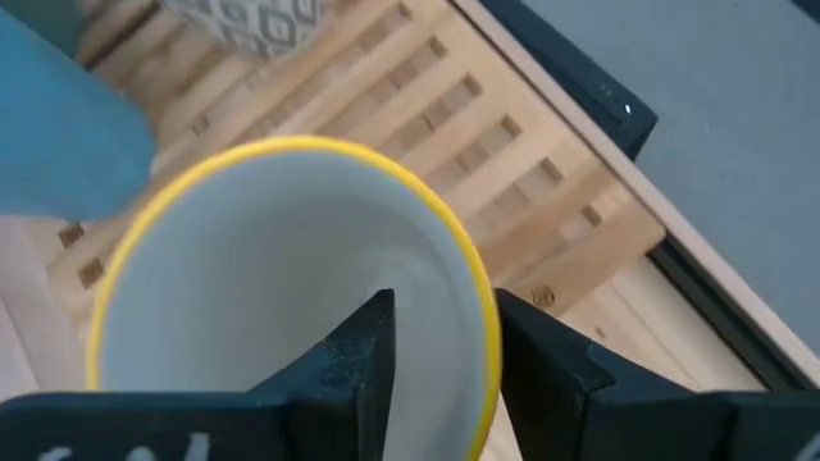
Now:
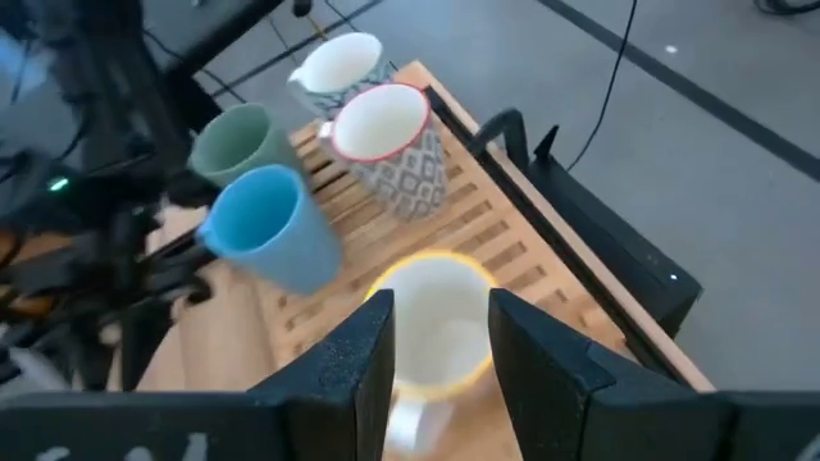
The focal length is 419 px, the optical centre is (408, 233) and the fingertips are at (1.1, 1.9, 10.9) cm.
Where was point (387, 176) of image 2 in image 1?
out of view
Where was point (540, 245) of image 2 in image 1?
[503, 80]
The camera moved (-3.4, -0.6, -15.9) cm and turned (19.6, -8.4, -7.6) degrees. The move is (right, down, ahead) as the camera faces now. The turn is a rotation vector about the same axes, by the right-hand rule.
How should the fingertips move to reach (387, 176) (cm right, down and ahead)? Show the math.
Same point in image 1: out of view, so can't triangulate
Depth by eye ≈ 32.9 cm
Right of the camera = (x − centre x) × depth ÷ focal length = (387 − 408) × 32.9 ÷ 419 = -1.6 cm
Down from the camera = (y − centre y) × depth ÷ focal length = (176 − 233) × 32.9 ÷ 419 = -4.5 cm
Offset = (right, down, depth) − fingertips = (-1.6, -4.5, 32.9) − (1.1, 1.9, 10.9) = (-2.7, -6.4, 22.0) cm
Between the fingers? no
